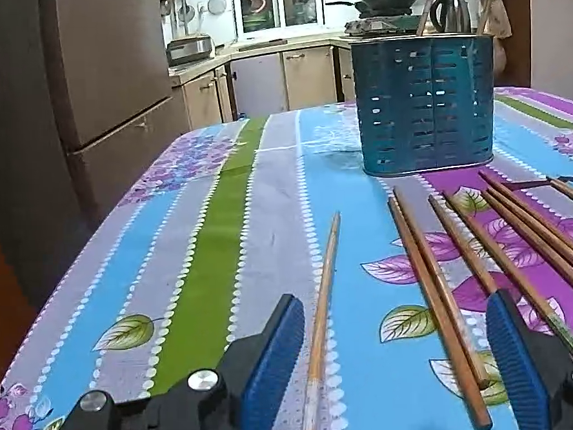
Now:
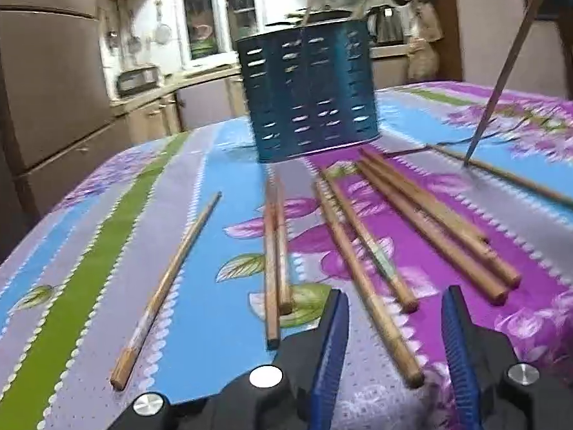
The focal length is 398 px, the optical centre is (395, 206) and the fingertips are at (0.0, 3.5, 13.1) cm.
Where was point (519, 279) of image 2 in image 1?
out of view
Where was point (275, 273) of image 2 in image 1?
[458, 340]
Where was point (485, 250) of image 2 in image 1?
out of view
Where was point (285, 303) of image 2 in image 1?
[483, 379]
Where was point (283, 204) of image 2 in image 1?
[426, 242]
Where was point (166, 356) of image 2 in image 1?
out of view
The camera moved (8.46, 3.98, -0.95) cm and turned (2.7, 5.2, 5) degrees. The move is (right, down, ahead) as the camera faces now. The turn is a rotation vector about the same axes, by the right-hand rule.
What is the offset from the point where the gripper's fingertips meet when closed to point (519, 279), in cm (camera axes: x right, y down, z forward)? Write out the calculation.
In image 1: out of view, so can't triangulate
Depth by eye ≈ 17.5 cm
Right of the camera ≈ 5.7 cm
Down from the camera ≈ 3.3 cm
From the fingertips = (right, down, depth) - fingertips = (5.7, 3.3, 17.5) - (0.0, 3.5, 13.1) = (5.7, -0.2, 4.4) cm
Would closing now pinch that exact spot? no
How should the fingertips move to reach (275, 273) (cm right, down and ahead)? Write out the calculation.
In image 1: (458, 340)
Lens distortion: small
Without the rotation = (458, 340) rotated by (-2.7, -5.2, -5) degrees = (434, 355)
Disparity in x = 434 - 275 = 159 px
Pixels from centre = 434 - 395 = 39 px
Depth = (focal length * move right - pixels from centre * move ahead) / disparity = (398 * 8.46 - 39 * (-0.95)) / 159 = (3367.08 - (-37.05)) / 159 = 3404.13 / 159 = 21.4 cm
Right of the camera ≈ -6.7 cm
Down from the camera ≈ 3.7 cm
From the fingertips = (right, down, depth) - fingertips = (-6.7, 3.7, 21.4) - (0.0, 3.5, 13.1) = (-6.7, 0.2, 8.3) cm
Would closing now pinch that exact spot? no
